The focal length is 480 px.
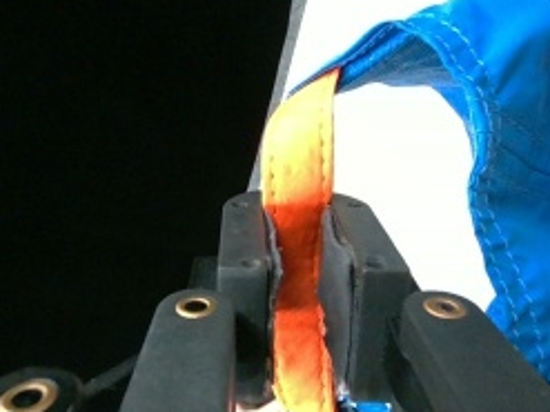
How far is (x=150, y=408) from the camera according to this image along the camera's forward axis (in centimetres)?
5.4

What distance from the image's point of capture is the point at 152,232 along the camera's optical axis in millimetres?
1213

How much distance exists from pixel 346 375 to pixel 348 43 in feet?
1.819

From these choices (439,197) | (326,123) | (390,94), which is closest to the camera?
(326,123)

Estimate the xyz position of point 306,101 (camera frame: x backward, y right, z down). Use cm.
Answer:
(-10.4, 0.7, -2.2)

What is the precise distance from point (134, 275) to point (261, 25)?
2.447ft

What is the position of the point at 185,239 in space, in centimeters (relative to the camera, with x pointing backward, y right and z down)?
(-127.6, -23.8, 8.9)

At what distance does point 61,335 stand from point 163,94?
2.052ft

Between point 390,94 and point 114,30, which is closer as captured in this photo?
point 390,94

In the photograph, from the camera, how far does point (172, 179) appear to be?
4.003ft

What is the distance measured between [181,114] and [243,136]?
0.201 metres

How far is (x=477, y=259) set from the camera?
16.42 inches

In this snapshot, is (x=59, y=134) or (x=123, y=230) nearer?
(x=59, y=134)

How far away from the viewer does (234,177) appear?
52.73 inches

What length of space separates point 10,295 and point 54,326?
13.0cm

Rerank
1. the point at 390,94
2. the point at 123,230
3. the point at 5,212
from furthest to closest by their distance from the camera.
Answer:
1. the point at 123,230
2. the point at 5,212
3. the point at 390,94

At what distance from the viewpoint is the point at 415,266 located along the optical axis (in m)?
0.461

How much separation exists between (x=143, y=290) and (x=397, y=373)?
1219 mm

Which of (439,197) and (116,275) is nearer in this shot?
(439,197)

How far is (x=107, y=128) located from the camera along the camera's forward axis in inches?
43.21

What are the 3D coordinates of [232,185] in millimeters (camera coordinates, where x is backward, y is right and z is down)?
(-1340, -119, -56)

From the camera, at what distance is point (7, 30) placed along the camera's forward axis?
3.100ft

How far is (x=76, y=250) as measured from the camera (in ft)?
3.627
